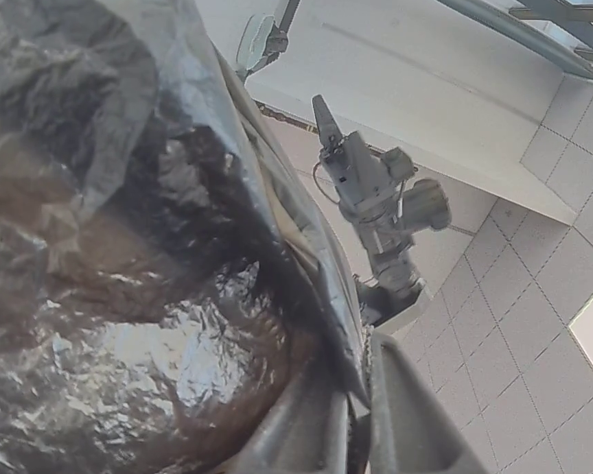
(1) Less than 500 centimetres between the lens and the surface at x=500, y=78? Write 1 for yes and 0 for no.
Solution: 1
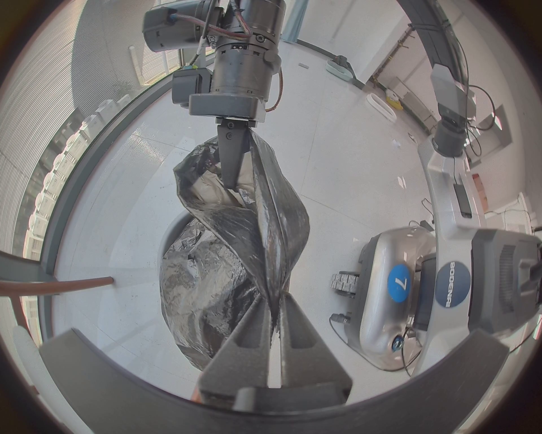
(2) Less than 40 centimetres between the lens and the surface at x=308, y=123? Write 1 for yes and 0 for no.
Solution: 0
